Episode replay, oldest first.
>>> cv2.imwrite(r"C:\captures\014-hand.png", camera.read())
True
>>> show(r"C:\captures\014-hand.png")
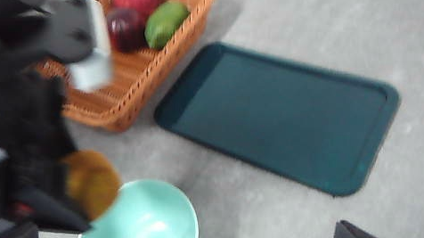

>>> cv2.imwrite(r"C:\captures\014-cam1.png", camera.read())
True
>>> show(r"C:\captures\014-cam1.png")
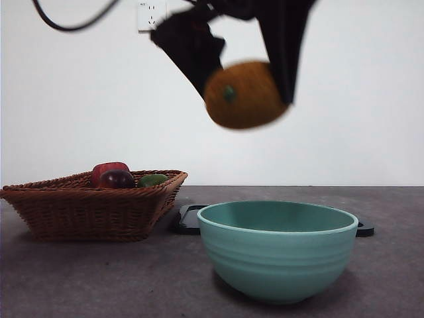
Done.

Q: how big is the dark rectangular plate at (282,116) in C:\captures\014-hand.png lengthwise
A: Probably 10.6 inches.
